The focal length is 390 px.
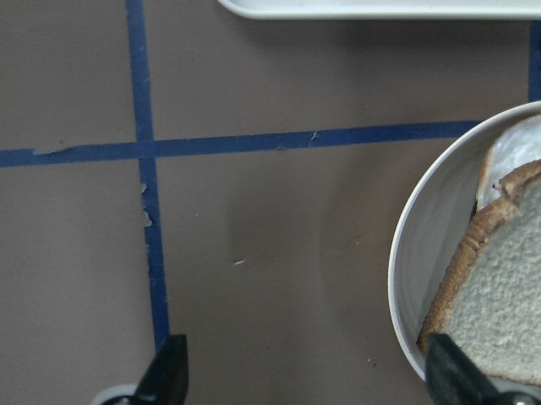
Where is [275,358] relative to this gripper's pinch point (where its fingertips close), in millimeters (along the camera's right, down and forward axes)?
(-11, 34, 69)

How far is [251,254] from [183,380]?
3.53 inches

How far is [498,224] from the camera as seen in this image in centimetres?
20.3

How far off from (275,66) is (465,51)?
0.345ft

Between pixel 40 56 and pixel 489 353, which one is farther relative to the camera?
pixel 489 353

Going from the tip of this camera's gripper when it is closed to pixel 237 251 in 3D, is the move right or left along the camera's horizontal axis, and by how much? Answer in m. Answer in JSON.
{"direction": "left", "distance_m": 0.032}

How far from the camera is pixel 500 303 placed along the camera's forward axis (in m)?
0.21

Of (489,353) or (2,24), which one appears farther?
(489,353)

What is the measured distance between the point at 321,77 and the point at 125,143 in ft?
0.36

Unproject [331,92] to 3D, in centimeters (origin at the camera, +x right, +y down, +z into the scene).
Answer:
(3.1, -5.9, 21.1)

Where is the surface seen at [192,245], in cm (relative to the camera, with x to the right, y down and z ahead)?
(-4.5, 2.4, 21.6)

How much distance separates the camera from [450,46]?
0.21 metres

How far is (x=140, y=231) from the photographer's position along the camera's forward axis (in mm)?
212

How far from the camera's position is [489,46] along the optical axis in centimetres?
21.5

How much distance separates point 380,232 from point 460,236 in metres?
0.04

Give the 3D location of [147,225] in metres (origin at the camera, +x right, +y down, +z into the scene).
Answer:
(-0.069, 0.013, 0.212)

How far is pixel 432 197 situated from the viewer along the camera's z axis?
220 mm

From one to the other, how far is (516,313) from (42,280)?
0.26 m

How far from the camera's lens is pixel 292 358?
0.757 ft

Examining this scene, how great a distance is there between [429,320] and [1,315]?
23.8cm

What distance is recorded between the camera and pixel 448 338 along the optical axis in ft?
0.45

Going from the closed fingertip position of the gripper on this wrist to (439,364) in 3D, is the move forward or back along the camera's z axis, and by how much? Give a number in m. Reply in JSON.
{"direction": "back", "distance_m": 0.028}

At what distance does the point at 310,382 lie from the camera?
23.4 cm

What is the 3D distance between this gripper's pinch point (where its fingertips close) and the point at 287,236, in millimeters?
71
